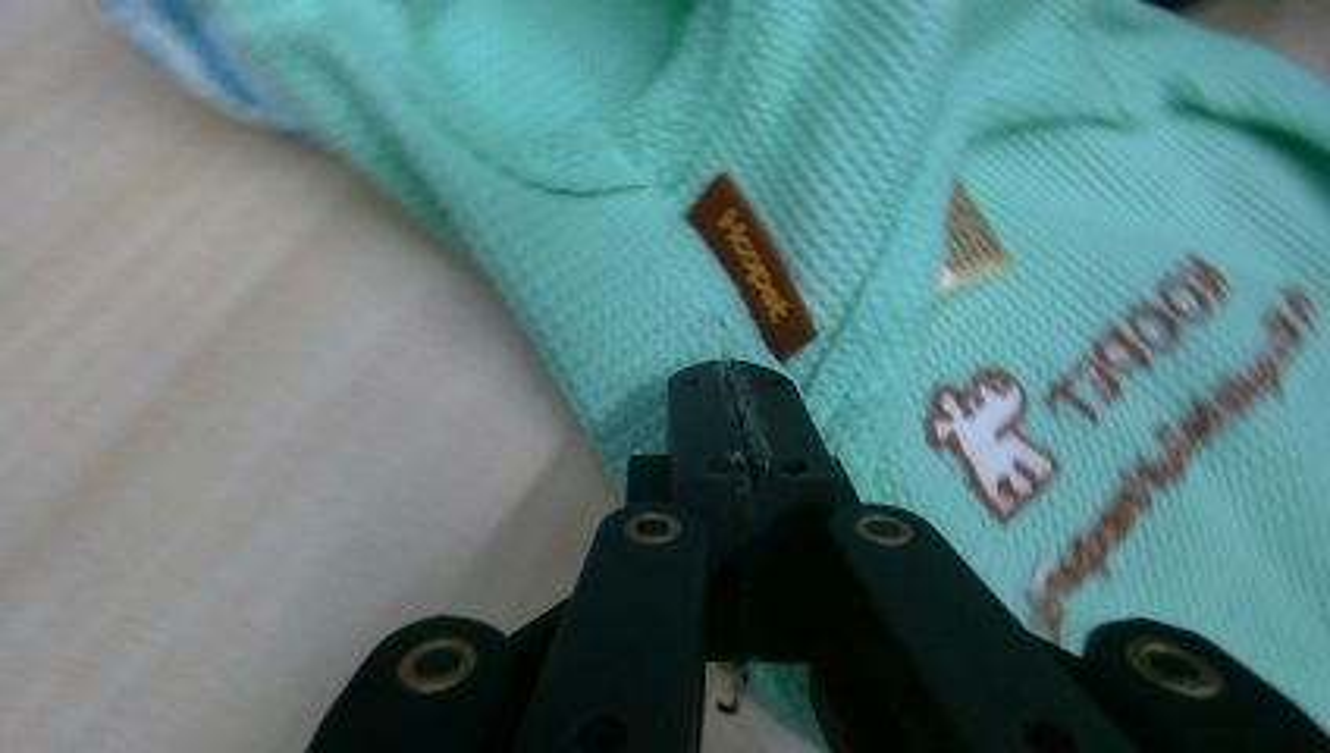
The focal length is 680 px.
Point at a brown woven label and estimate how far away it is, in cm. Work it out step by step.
Location: (723, 214)
Edge pixels: (707, 191), (801, 343)
Size in the image = sqrt((801 - 707)^2 + (343 - 191)^2) = 179 px
Physical size ≈ 2.7 cm
Depth = focal length * physical size / size in the image = 680 * 2.7 / 179 = 10.3 cm
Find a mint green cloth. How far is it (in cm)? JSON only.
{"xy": [547, 117], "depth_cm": 10.7}
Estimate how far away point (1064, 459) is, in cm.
10.2
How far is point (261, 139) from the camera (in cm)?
12.3
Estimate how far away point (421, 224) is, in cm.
11.5
